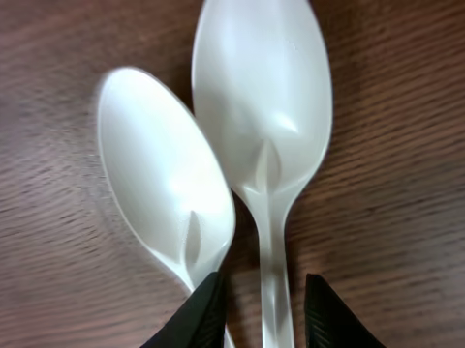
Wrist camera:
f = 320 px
Measured sideways from the fingers, the position of the white spoon at pixel (171, 193) is 28 millimetres left.
The remaining forward travel before the fingers are even with the white spoon at pixel (171, 193) is 11 millimetres.
